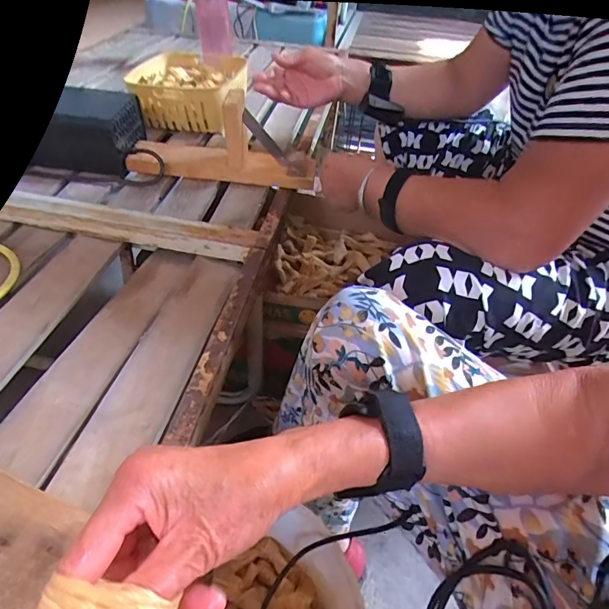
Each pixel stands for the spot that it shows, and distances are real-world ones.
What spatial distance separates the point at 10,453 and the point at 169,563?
0.216 metres

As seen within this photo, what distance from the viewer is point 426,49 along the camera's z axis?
1311mm

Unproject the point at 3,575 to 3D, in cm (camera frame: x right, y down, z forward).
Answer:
(-17.8, 16.0, 26.2)

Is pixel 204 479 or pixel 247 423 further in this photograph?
pixel 247 423

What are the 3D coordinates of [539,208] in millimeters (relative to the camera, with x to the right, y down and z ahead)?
(211, -86, 397)

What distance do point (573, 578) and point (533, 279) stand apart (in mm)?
267

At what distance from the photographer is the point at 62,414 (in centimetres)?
37.2

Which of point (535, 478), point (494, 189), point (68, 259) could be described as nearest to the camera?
point (535, 478)

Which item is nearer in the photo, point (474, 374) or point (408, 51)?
point (474, 374)

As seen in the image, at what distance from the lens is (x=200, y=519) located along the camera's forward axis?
0.685 ft

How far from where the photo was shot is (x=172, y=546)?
205mm

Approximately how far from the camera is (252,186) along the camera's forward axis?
0.657 m

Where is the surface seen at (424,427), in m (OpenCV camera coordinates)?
(0.070, 0.071, 0.258)

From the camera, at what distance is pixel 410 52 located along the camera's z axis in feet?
4.301

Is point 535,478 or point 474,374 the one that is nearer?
point 535,478

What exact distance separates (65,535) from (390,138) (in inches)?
29.80

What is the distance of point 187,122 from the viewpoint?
2.447 feet

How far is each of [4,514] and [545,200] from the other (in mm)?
477

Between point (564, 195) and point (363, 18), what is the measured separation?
1488 mm

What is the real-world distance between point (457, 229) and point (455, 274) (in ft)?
0.190

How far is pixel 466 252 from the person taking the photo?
447mm

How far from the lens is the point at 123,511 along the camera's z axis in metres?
0.200

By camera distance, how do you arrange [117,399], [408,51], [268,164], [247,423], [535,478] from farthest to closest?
[408,51] > [247,423] > [268,164] > [117,399] > [535,478]
